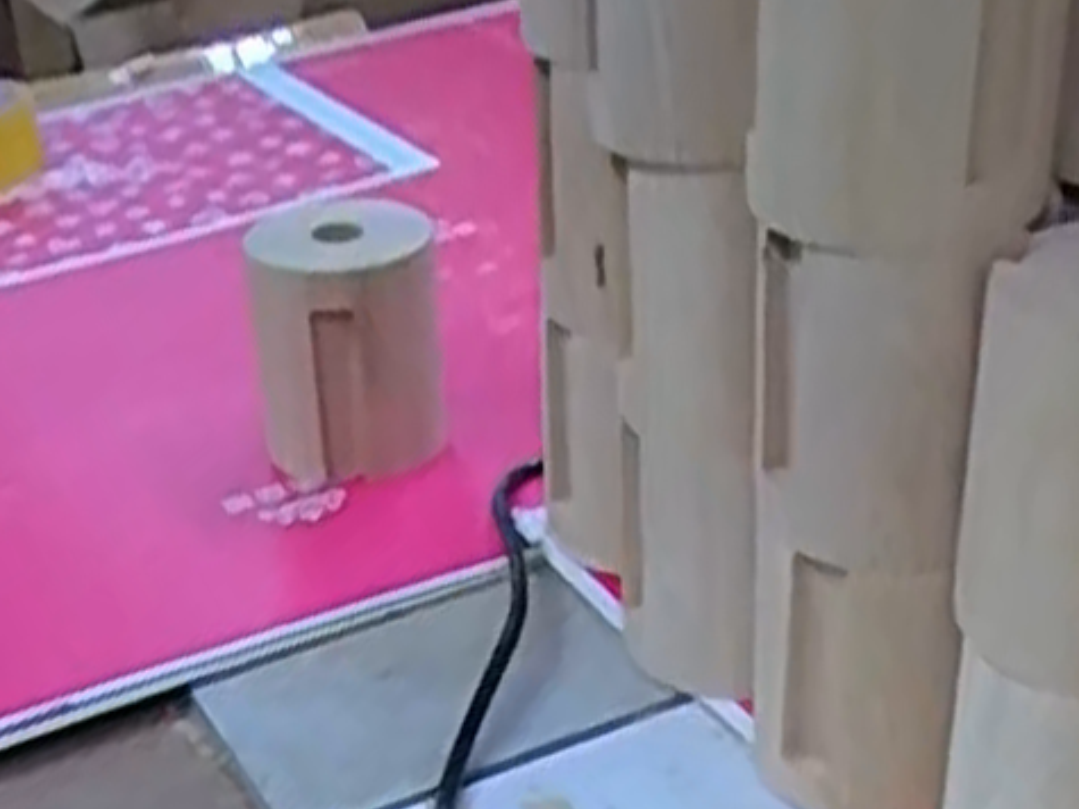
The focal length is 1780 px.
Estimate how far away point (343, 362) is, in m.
0.748
